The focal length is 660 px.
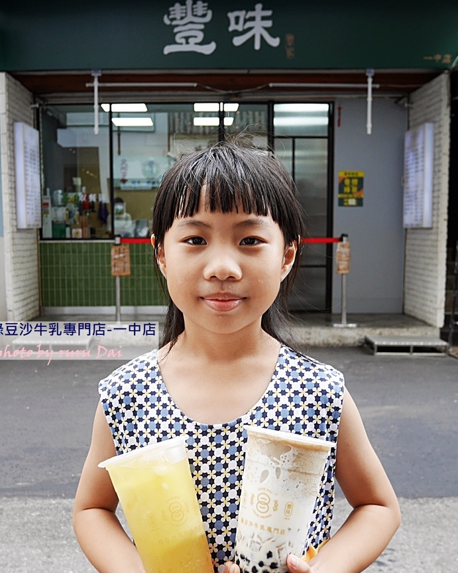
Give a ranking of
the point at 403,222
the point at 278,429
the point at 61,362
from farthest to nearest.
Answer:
1. the point at 403,222
2. the point at 61,362
3. the point at 278,429

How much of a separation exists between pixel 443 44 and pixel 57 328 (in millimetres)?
6472

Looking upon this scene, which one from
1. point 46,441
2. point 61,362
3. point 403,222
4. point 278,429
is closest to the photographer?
point 278,429

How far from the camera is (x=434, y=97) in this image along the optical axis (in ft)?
30.9

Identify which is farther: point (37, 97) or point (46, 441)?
point (37, 97)

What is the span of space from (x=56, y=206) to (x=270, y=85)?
152 inches

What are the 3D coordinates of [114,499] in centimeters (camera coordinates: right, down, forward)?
(-25, 47, 145)

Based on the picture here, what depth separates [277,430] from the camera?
135 centimetres

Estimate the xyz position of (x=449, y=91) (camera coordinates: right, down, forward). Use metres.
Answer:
(3.02, -2.67, 9.13)

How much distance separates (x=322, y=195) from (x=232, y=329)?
31.4 ft

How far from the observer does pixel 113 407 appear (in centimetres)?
141

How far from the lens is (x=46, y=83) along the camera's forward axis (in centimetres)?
969

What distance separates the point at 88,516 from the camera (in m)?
1.42

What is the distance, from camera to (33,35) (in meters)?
8.74

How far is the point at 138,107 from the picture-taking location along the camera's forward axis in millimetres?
10345

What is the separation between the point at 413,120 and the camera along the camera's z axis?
1029cm

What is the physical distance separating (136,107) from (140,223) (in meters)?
1.80

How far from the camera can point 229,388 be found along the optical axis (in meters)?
1.40

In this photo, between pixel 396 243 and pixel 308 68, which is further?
pixel 396 243

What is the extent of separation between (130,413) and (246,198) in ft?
1.69

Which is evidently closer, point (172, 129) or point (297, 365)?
point (297, 365)

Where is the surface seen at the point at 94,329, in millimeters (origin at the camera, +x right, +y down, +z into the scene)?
(-1903, 614, 9295)

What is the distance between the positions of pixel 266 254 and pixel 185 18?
8182 millimetres
